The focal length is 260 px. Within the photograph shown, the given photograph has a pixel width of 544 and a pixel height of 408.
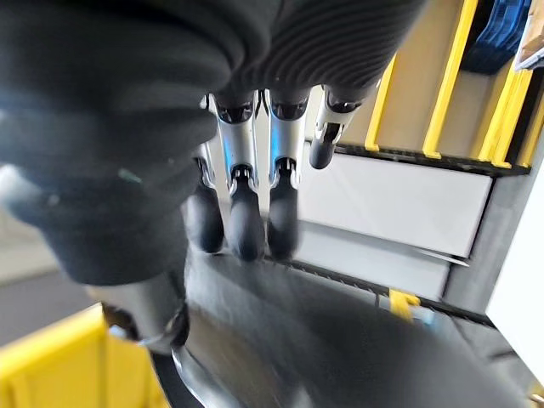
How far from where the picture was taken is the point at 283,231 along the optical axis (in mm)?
127

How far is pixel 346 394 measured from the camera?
8.5cm

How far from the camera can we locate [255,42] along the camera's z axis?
0.05m

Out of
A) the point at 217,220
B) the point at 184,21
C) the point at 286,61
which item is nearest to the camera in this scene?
the point at 184,21

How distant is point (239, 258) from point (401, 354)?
2.94 inches

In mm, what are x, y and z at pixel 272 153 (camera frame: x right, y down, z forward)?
(4, -34, 147)

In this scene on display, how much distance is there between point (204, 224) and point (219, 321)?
44 mm

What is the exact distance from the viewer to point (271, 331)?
0.10 metres

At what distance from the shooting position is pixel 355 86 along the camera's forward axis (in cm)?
8.0

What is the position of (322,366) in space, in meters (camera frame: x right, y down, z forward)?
(0.020, 0.054, 0.091)

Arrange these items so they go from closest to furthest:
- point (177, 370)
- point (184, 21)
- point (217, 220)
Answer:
point (184, 21), point (177, 370), point (217, 220)

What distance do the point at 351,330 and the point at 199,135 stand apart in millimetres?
91

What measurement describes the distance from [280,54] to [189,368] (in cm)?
10.3

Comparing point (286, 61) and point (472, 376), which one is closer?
point (286, 61)

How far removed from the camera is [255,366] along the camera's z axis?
92mm

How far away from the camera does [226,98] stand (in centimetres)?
9.4

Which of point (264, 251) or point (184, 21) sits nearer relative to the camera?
point (184, 21)

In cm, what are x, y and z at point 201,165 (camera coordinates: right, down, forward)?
(-2.7, -2.0, 10.6)

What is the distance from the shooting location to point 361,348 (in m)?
0.10

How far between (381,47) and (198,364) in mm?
112

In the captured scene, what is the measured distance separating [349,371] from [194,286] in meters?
0.07

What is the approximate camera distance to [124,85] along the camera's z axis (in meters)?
0.04

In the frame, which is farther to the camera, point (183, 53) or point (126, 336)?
point (126, 336)
